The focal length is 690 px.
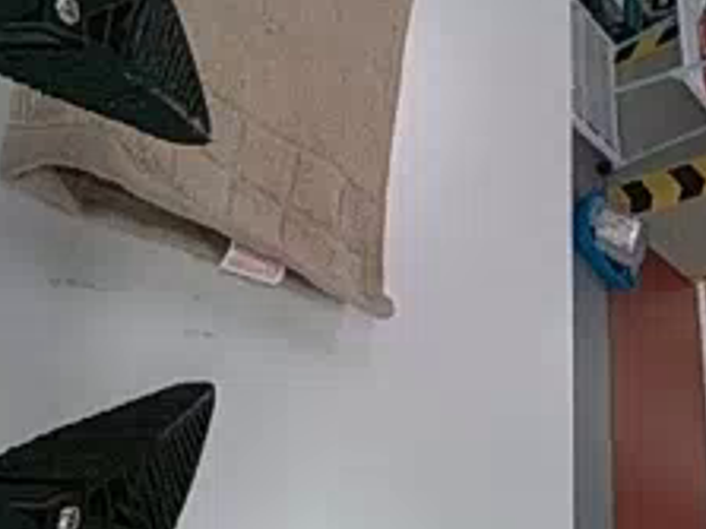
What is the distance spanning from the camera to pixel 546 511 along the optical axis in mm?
400

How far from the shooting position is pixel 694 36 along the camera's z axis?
1983 millimetres

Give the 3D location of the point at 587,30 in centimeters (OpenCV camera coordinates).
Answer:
(85.1, -85.4, 239.2)

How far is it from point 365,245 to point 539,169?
21.3 cm

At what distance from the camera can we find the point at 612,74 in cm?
248.5

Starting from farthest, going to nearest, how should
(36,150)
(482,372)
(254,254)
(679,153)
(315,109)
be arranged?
(679,153), (482,372), (315,109), (254,254), (36,150)

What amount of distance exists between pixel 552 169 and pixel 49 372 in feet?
1.225

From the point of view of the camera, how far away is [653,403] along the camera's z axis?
243.1 centimetres

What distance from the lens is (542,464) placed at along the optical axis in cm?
40.7

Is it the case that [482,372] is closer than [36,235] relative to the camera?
No

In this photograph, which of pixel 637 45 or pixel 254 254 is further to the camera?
pixel 637 45

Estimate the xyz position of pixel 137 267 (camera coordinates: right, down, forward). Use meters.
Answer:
(-0.077, 0.001, 0.265)

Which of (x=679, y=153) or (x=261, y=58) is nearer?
(x=261, y=58)

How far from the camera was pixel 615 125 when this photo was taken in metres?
2.403

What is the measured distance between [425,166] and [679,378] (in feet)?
8.633

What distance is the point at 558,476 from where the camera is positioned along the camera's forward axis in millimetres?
415

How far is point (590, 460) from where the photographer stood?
202.9cm

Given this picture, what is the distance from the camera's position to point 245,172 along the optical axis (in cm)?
28.8

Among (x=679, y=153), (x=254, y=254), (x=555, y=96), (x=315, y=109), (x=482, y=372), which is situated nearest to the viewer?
(x=254, y=254)

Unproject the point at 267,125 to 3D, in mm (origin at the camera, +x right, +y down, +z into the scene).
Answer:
(-35, -60, 305)

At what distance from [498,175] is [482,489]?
20.0 cm

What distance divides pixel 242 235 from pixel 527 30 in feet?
1.170

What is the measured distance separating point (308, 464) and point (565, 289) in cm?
25.0
